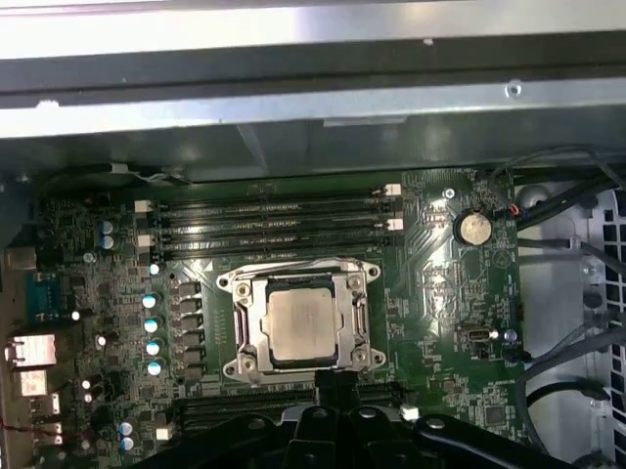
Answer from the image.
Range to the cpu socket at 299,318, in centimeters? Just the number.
23.7
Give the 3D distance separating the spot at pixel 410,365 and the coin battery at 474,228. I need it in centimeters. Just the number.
9.7
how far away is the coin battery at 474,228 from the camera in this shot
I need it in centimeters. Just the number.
24.3
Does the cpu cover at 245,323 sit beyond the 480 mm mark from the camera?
nope
